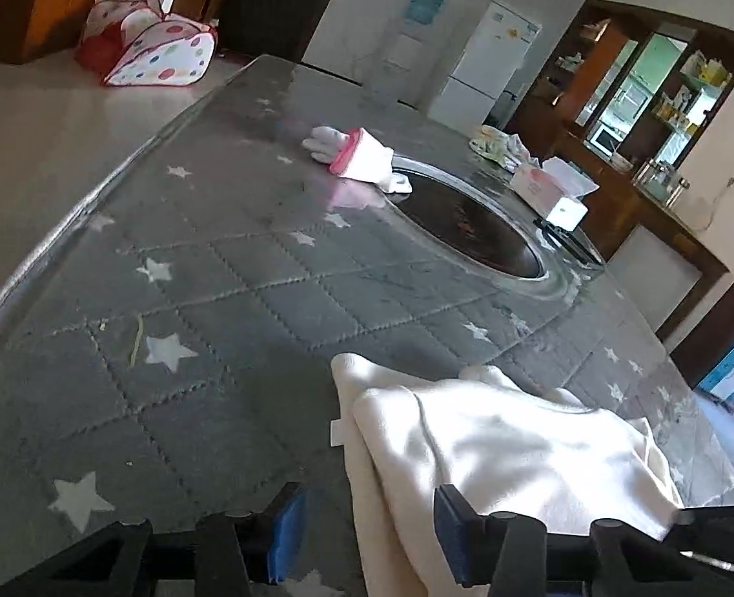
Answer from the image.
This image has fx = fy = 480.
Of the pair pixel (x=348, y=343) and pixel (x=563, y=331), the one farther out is pixel (x=563, y=331).
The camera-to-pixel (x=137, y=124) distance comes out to 80 in.
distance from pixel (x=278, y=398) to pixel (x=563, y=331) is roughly 13 in
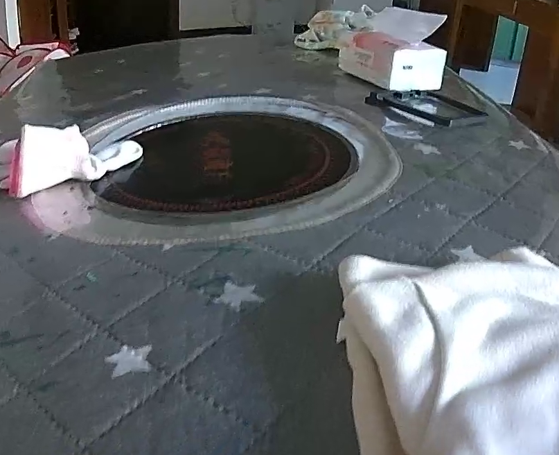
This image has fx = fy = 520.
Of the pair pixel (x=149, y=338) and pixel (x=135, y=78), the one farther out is pixel (x=135, y=78).
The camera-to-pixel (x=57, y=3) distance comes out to 137 in.
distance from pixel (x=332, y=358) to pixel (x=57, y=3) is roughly 163 in
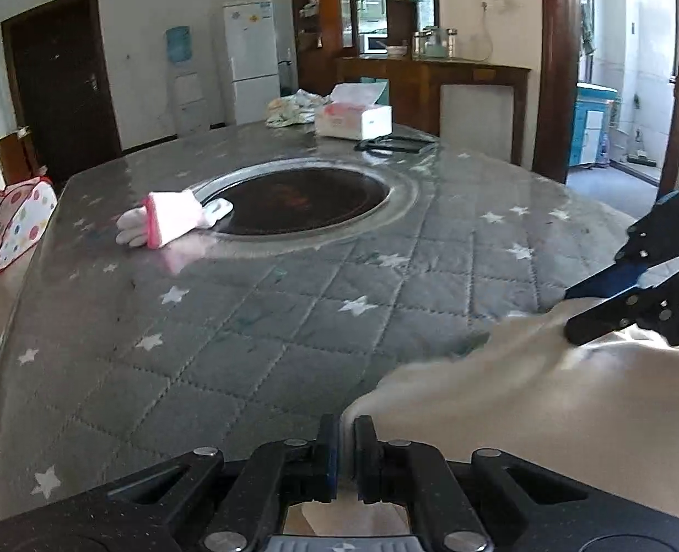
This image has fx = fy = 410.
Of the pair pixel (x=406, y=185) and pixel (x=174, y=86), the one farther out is pixel (x=174, y=86).
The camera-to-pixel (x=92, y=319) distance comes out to 12 in.
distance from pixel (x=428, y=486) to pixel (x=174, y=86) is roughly 174 in
